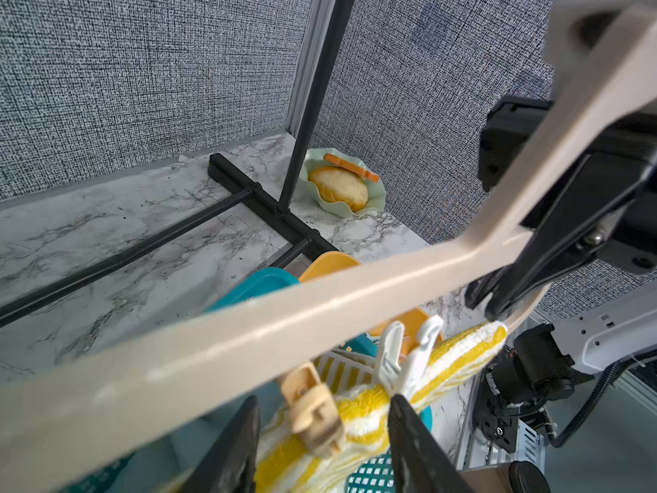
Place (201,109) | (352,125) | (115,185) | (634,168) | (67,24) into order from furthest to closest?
(352,125), (201,109), (115,185), (67,24), (634,168)

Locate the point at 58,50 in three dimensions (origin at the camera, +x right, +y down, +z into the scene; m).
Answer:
(-0.359, -0.244, 0.361)

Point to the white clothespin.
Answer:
(408, 358)

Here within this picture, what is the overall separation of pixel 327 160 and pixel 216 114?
266 millimetres

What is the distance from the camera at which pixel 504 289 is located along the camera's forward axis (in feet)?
0.424

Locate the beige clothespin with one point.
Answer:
(312,409)

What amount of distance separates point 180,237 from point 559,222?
1.551 feet

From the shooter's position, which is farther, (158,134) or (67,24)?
(158,134)

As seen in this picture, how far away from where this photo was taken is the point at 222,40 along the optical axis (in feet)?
1.744

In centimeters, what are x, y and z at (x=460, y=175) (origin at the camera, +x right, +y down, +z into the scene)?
(31.6, -16.0, 67.6)

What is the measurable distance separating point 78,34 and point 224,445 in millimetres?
536

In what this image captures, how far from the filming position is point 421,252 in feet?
0.255

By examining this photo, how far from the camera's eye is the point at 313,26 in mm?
691

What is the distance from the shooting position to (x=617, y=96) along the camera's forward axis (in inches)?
2.62

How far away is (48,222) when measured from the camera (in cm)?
37.9

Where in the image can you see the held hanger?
[259, 324]

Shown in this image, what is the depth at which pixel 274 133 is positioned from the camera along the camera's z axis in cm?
76.3

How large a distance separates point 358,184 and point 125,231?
44.9 cm

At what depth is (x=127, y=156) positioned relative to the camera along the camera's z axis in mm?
500

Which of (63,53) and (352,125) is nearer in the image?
(63,53)
